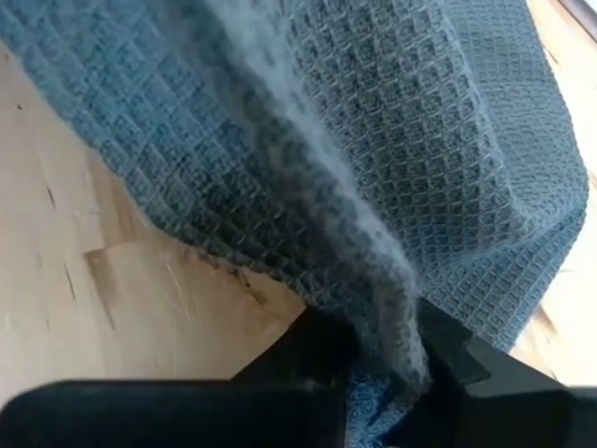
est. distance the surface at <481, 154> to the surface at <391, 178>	2 centimetres
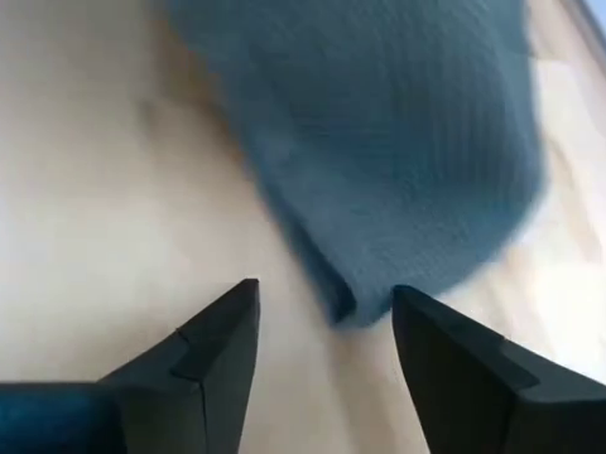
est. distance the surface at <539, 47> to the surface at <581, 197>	8 centimetres
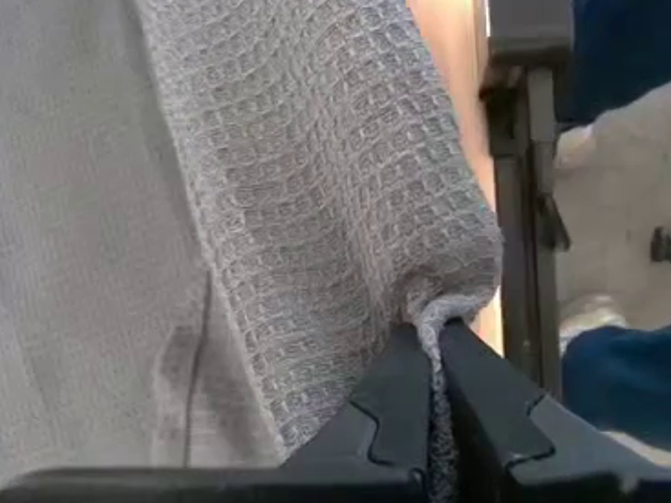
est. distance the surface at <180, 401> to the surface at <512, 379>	19 centimetres
